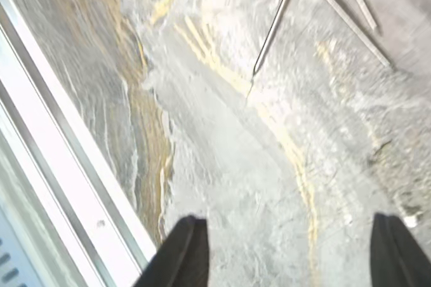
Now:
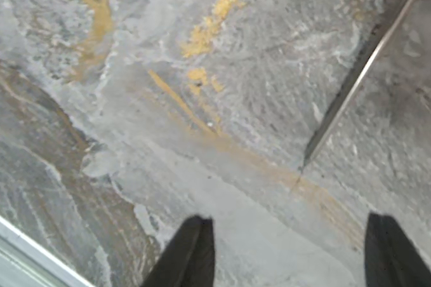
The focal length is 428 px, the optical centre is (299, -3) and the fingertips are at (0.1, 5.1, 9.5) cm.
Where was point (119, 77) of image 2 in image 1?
[171, 22]
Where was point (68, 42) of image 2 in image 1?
[153, 2]
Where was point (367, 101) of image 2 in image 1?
[283, 35]
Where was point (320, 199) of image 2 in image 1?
[261, 104]
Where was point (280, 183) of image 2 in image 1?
[241, 92]
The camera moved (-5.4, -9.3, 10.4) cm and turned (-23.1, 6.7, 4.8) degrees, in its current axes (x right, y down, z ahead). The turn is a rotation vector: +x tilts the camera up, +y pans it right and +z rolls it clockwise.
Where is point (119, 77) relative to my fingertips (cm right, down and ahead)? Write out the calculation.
Match in image 1: (171, 22)
Lens distortion: small
With the camera's turn undone = (171, 22) rotated by (23.1, -6.7, -4.8) degrees = (100, -145)
Parallax in y = -145 - 77 = -222 px
Pixels from centre = -145 - (-3) = -142 px
Depth = (focal length · move down - pixels from centre · move ahead) / parallax = (428 · (-9.3) - (-142) · 10.4) / (-222) = (-3980.4 - (-1476.8)) / (-222) = -2503.6 / (-222) = 11.3 cm
Right of the camera = (x - centre x) · depth / focal length = (119 - 299) · 11.3 / 428 = -4.8 cm
Down from the camera = (y - centre y) · depth / focal length = (77 - (-3)) · 11.3 / 428 = 2.1 cm
From the fingertips = (right, down, depth) - fingertips = (-4.8, 2.1, 11.3) - (0.1, 5.1, 9.5) = (-4.9, -3.0, 1.8) cm
Between the fingers? no
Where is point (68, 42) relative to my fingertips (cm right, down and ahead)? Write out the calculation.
Match in image 1: (153, 2)
Lens distortion: small
With the camera's turn undone = (153, 2) rotated by (23.1, -6.7, -4.8) degrees = (73, -167)
Parallax in y = -167 - 42 = -209 px
Pixels from centre = -167 - (-3) = -164 px
Depth = (focal length · move down - pixels from centre · move ahead) / parallax = (428 · (-9.3) - (-164) · 10.4) / (-209) = (-3980.4 - (-1705.6)) / (-209) = -2274.8 / (-209) = 10.9 cm
Right of the camera = (x - centre x) · depth / focal length = (68 - 299) · 10.9 / 428 = -5.9 cm
Down from the camera = (y - centre y) · depth / focal length = (42 - (-3)) · 10.9 / 428 = 1.1 cm
From the fingertips = (right, down, depth) - fingertips = (-5.9, 1.1, 10.9) - (0.1, 5.1, 9.5) = (-6.0, -4.0, 1.4) cm
Between the fingers? no
